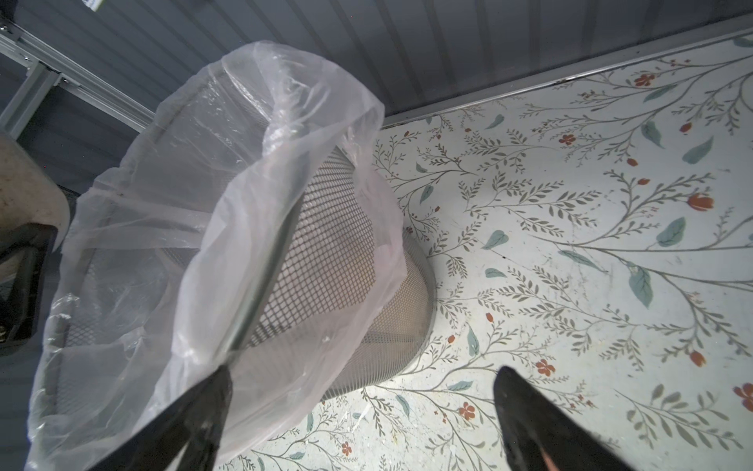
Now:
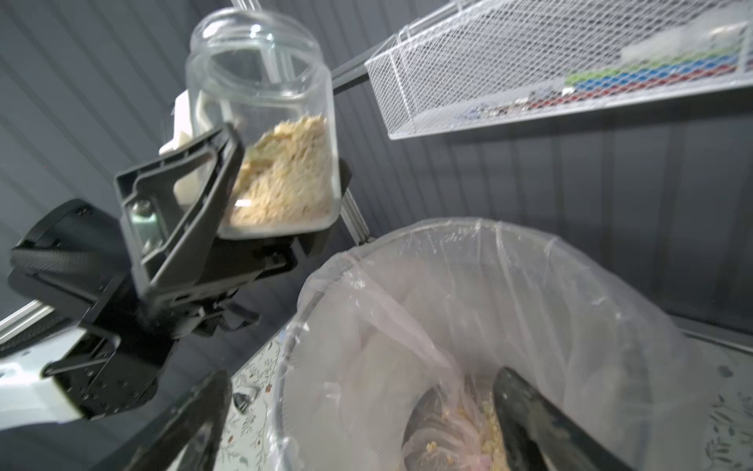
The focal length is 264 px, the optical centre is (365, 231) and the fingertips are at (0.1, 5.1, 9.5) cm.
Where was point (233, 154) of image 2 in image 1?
out of view
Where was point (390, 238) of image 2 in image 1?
[139, 145]
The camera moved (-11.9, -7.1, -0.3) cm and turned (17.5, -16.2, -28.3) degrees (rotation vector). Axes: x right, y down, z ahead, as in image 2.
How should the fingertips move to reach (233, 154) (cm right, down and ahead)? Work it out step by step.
Same point in image 1: out of view, so can't triangulate
Depth ≈ 11.7 cm
Right of the camera ≈ -5.8 cm
Down from the camera ≈ -3.2 cm
Offset = (right, down, depth) - fingertips = (-5.8, -3.2, 11.7) - (0.1, 5.1, 9.5) = (-5.9, -8.3, 2.2) cm
Would the fingertips close on that exact spot? no
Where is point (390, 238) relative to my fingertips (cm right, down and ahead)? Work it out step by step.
Same point in image 1: (139, 145)
Lens distortion: small
Without the rotation = (139, 145) rotated by (-17.5, 16.2, 28.3) degrees = (289, 173)
Parallax in x = 289 - 390 = -101 px
Pixels from centre = 289 - 365 = -76 px
Depth = (focal length · move right - pixels from centre · move ahead) / parallax = (264 · (-11.9) - (-76) · (-0.3)) / (-101) = (-3141.6 - 22.8) / (-101) = -3164.4 / (-101) = 31.3 cm
Right of the camera ≈ 3.1 cm
Down from the camera ≈ 0.7 cm
Offset = (right, down, depth) - fingertips = (3.1, 0.7, 31.3) - (0.1, 5.1, 9.5) = (3.0, -4.4, 21.8) cm
Would the fingertips close on that exact spot? no
